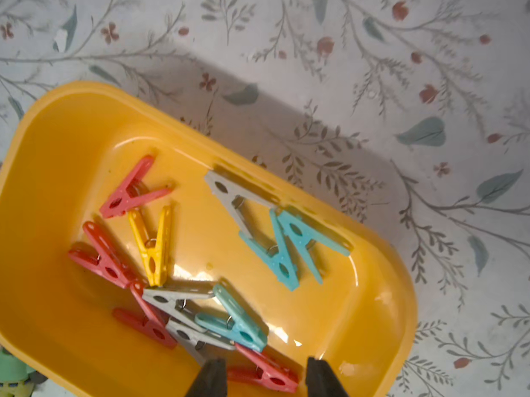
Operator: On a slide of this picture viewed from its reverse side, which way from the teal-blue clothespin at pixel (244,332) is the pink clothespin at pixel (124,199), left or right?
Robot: right
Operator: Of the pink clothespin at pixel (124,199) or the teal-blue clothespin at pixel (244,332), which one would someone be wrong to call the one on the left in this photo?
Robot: the teal-blue clothespin
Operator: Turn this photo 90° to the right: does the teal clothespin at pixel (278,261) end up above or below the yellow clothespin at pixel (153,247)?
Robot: below
